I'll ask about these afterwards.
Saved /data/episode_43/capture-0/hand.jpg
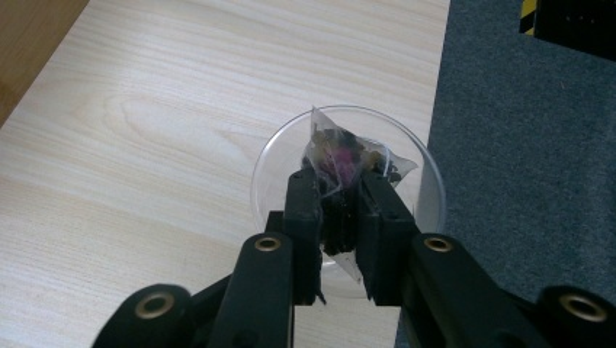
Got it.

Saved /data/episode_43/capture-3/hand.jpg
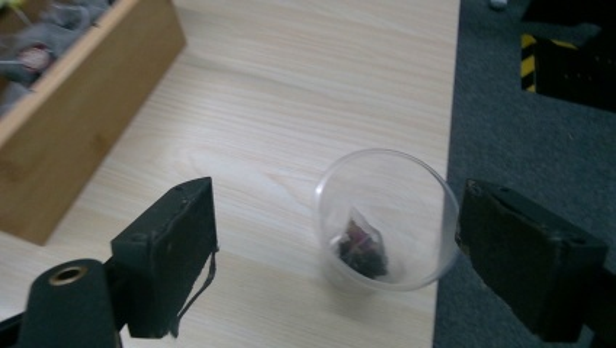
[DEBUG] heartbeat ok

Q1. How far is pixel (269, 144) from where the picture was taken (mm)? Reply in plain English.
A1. I'd say 276mm.

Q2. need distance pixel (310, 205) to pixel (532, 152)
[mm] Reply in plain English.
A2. I get 1120mm.

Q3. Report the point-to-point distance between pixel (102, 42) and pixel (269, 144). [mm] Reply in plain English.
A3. About 145mm.

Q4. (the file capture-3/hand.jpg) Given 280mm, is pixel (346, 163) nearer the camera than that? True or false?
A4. True.

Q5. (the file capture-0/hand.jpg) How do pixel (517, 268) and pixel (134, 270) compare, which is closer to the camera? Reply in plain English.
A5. Pixel (134, 270) is closest.

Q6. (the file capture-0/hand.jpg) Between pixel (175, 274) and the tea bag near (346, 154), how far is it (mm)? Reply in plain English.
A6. roughly 139mm

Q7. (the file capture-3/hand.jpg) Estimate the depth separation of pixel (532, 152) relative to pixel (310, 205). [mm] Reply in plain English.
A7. Pixel (532, 152) is farther by 815mm.

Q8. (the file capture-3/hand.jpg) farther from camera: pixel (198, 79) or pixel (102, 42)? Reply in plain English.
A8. Pixel (198, 79) sits farther back.

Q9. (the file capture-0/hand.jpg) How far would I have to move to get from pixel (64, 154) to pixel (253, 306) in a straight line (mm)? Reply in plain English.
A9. roughly 214mm

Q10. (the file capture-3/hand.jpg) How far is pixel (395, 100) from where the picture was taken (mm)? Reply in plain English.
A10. I'd say 307mm.

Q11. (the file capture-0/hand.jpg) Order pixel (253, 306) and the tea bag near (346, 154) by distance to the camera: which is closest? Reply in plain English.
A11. Pixel (253, 306) is closer.

